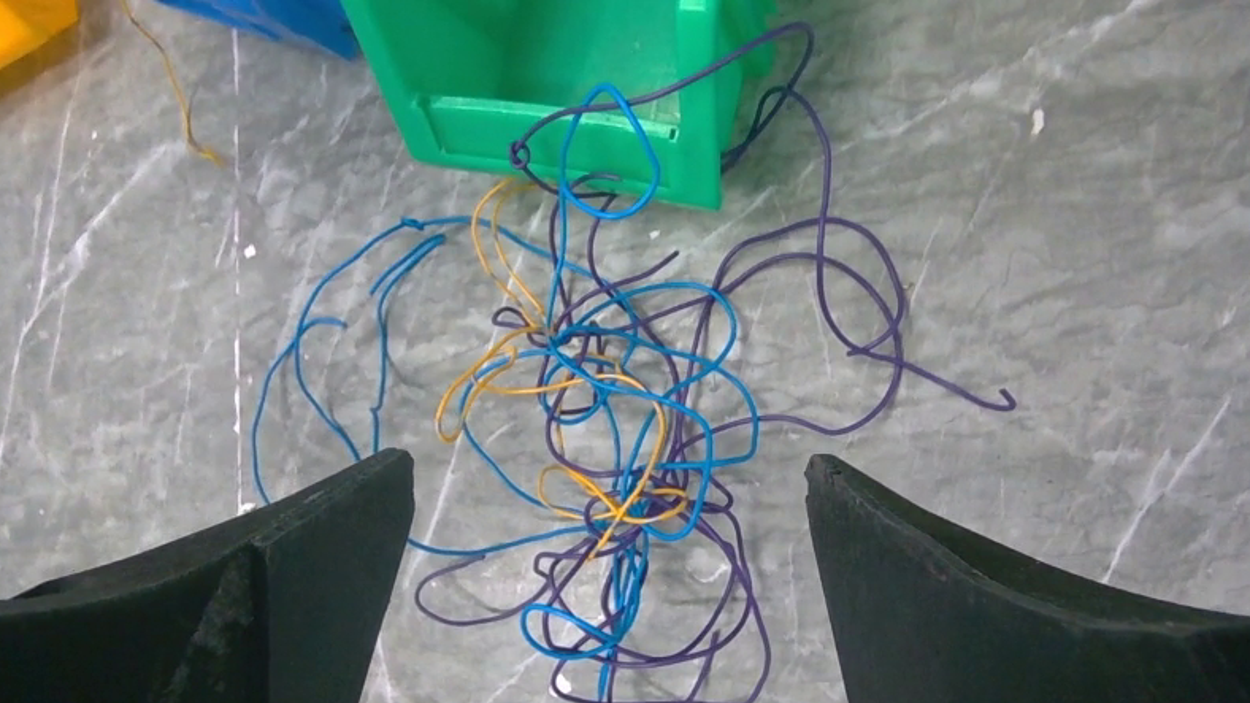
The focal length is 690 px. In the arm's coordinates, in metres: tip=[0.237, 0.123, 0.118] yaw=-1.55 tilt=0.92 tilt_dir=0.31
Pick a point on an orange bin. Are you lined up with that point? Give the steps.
Orange bin: at (0, 38)
Spot straight below the gripper: (724, 429)
Error right in the image: about -0.346 m
Error up in the image: about 0.184 m
Image right, in the arm's axes = (cos(yaw), sin(yaw)) = (cos(-1.55), sin(-1.55)) = (0.021, -1.000)
Image up, in the arm's axes = (-sin(yaw), cos(yaw)) = (1.000, 0.021)
Move = error right * image right + error up * image up = -0.346 * (0.021, -1.000) + 0.184 * (1.000, 0.021) = (0.177, 0.350) m
Goal = tip + move = (0.237, 0.123) + (0.177, 0.350) = (0.414, 0.473) m
Length of the move = sqrt(0.177^2 + 0.350^2) = 0.392 m
Lined up (within 0.02 m)? 0.392 >= 0.02, so no
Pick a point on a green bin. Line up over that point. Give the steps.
Green bin: at (483, 64)
Spot straight below the gripper: (724, 429)
Error right in the image: about -0.089 m
Error up in the image: about 0.140 m
Image right, in the arm's axes = (cos(yaw), sin(yaw)) = (cos(-1.55), sin(-1.55)) = (0.021, -1.000)
Image up, in the arm's axes = (-sin(yaw), cos(yaw)) = (1.000, 0.021)
Move = error right * image right + error up * image up = -0.089 * (0.021, -1.000) + 0.140 * (1.000, 0.021) = (0.138, 0.092) m
Goal = tip + move = (0.237, 0.123) + (0.138, 0.092) = (0.375, 0.215) m
Length of the move = sqrt(0.138^2 + 0.092^2) = 0.166 m
Lined up before the move (within 0.02 m)? 0.166 >= 0.02, so no
